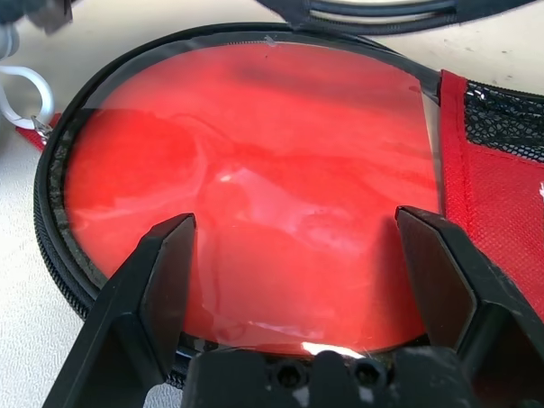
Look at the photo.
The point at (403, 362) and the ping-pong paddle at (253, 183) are 3.5 inches apart.
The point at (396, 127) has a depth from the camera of 6.2 inches.
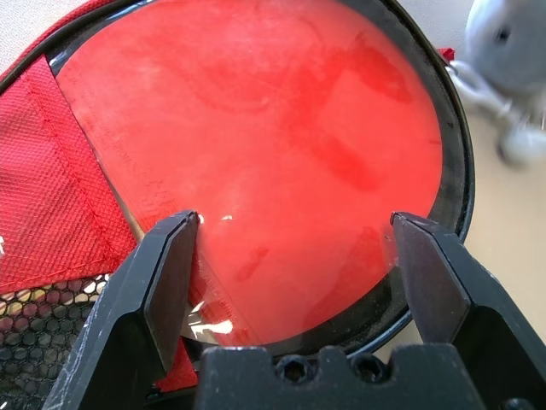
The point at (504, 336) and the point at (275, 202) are 2.9 inches apart.
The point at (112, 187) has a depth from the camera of 4.5 inches.
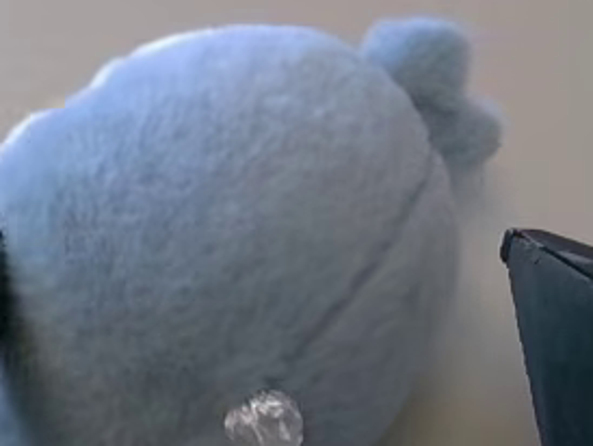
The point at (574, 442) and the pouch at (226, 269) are 1.8 inches apart.
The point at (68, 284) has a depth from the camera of 4.3 inches.
